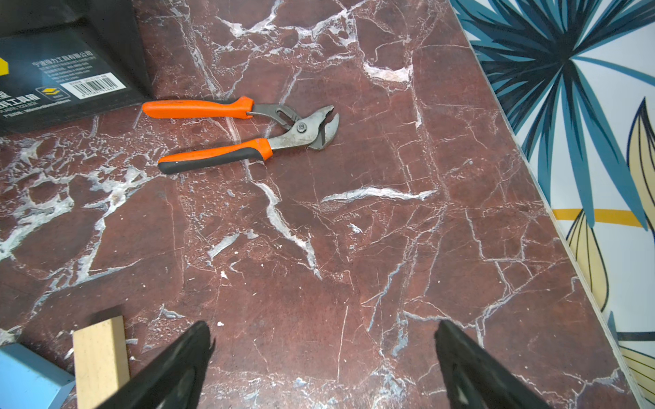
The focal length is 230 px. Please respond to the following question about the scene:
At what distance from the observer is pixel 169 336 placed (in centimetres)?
20.6

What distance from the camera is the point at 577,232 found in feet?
0.979

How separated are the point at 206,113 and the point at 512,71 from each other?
0.417 metres

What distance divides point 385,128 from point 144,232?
276mm

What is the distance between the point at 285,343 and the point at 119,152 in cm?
24.9

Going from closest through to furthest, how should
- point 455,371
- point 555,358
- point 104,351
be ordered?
point 455,371, point 104,351, point 555,358

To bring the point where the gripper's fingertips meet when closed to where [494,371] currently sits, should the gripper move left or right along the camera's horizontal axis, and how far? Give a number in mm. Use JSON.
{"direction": "right", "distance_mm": 50}

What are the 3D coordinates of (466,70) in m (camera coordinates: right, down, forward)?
(0.192, -0.161, 0.306)

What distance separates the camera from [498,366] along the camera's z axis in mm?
69

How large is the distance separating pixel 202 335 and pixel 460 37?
42.0cm

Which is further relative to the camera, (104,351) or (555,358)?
(555,358)

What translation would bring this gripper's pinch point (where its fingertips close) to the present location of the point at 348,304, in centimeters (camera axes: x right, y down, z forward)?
(2.5, 4.4, 13.0)

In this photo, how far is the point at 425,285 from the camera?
235mm

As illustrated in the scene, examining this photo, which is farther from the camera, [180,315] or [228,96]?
[228,96]

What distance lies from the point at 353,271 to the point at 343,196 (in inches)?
2.90

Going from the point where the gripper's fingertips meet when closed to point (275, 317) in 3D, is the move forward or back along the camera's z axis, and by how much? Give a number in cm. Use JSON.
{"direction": "forward", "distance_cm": 12.1}

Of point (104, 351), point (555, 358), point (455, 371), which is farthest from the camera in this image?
point (555, 358)

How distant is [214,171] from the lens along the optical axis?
24.5 cm

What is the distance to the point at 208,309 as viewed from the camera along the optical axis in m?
0.214

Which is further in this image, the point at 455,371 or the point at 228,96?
the point at 228,96

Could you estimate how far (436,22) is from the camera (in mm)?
321

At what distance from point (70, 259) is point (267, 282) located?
7.19 inches

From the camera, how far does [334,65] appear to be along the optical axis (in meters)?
0.290

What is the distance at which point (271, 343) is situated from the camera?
0.693 feet

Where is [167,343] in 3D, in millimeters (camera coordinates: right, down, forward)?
(-138, 118, 204)

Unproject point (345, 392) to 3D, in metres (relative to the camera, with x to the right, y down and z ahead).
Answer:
(0.021, 0.161, 0.207)

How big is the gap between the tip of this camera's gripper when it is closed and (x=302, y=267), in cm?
13.7
